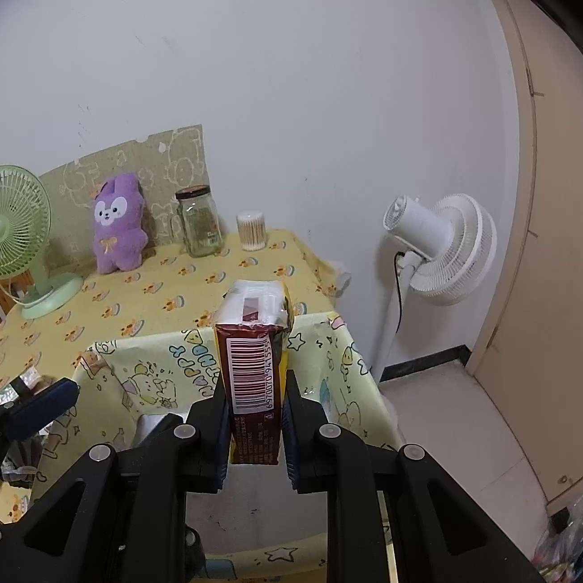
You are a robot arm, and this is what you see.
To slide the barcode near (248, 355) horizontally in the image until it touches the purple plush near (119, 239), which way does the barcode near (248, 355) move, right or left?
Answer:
left
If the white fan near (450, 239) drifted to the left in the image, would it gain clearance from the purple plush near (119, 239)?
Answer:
no
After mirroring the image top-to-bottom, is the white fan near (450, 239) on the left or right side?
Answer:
right
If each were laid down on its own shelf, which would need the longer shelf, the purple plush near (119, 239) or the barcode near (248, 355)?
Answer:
the purple plush
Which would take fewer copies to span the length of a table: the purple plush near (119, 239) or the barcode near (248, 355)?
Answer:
the purple plush
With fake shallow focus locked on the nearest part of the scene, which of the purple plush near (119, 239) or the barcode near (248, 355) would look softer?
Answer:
the purple plush
